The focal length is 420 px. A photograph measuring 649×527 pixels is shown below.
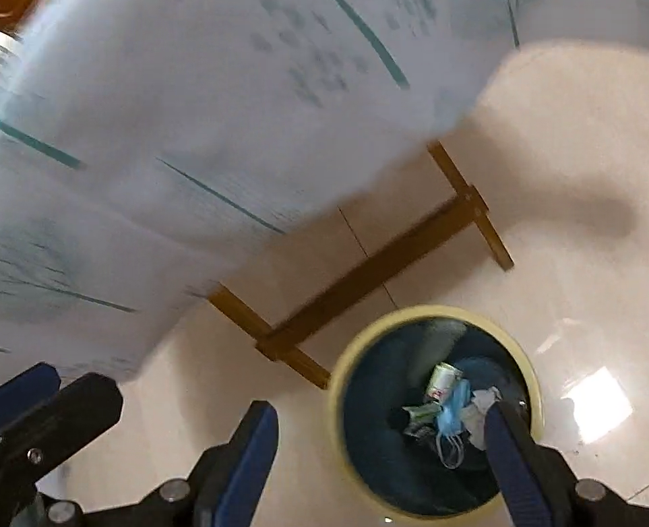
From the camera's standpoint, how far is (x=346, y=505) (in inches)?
25.58

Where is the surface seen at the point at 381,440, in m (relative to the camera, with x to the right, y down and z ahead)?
(0.072, 0.236, 0.511)

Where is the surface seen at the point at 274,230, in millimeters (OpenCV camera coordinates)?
(-32, -22, 265)

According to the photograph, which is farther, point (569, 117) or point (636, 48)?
point (569, 117)

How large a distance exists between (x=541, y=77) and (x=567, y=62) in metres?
0.08

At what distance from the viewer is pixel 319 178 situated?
0.788ft

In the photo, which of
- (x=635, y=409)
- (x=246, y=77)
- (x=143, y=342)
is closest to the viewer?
(x=246, y=77)

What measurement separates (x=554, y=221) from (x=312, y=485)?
2.139ft

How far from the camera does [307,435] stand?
0.74 m

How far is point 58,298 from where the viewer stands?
0.23 metres

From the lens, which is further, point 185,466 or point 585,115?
point 185,466

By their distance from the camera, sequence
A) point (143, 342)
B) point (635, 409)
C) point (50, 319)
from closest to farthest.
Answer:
1. point (50, 319)
2. point (143, 342)
3. point (635, 409)

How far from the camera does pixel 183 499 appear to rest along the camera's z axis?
0.240ft

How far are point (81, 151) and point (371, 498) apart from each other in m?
0.42

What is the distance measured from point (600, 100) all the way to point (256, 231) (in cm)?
75.4

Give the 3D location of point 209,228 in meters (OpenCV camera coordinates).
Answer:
(-0.069, -0.021, 0.240)

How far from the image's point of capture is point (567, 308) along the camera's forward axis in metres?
0.57

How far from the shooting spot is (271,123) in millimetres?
198

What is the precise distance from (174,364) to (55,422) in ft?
3.23

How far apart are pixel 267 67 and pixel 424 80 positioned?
0.09 meters

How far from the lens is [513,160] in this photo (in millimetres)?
697

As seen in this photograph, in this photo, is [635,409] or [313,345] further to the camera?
[313,345]

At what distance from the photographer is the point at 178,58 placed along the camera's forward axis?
15.3 centimetres
